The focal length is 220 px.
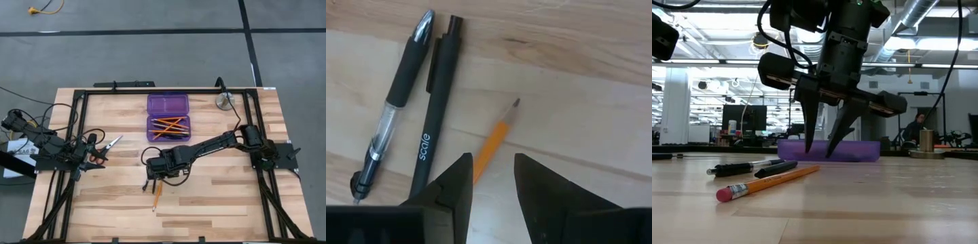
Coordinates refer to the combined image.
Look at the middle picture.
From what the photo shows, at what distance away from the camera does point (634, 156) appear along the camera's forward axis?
118mm

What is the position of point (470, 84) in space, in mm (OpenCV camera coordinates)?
(-10, -20, 120)

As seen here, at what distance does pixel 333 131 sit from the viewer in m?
0.149

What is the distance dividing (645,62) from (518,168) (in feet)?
0.242

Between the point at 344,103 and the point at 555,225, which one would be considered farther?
the point at 344,103

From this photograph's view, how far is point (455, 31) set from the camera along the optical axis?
10.6 centimetres

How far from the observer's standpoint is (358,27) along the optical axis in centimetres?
12.0

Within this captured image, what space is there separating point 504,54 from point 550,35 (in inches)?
0.90

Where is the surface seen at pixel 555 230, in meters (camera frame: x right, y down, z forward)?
(0.020, 0.032, 0.067)

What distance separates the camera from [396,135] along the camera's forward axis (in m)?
0.141

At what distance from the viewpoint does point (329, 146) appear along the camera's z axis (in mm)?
155

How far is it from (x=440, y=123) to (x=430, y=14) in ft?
0.190

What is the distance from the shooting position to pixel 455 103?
0.412 feet

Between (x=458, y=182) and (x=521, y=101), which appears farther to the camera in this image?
(x=521, y=101)

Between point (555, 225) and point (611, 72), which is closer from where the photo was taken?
point (555, 225)

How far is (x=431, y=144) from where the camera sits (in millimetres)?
130

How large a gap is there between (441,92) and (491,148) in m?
0.042
